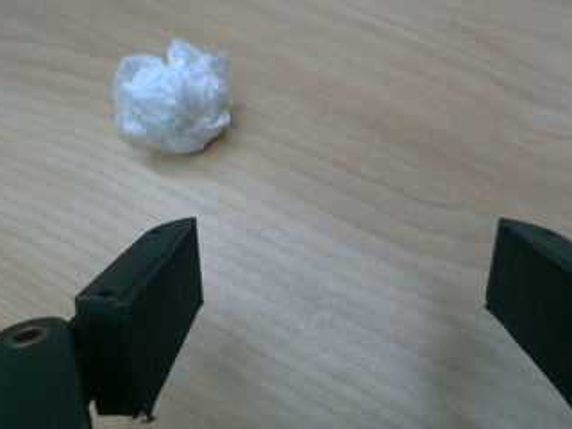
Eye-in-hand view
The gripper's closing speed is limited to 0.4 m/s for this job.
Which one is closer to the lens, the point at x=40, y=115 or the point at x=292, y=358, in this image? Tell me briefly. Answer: Going with the point at x=292, y=358.
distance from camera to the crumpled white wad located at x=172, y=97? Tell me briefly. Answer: The crumpled white wad located at x=172, y=97 sits about 127 mm away.
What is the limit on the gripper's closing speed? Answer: The closing speed is limited to 0.4 m/s.
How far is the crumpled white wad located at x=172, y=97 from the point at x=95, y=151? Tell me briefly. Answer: The distance is about 47 mm.
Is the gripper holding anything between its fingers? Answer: No, the space between the fingers is empty.
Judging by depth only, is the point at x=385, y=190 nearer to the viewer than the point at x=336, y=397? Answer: no
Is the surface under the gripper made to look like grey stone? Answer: No, it has a wood grain.
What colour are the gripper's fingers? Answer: Black
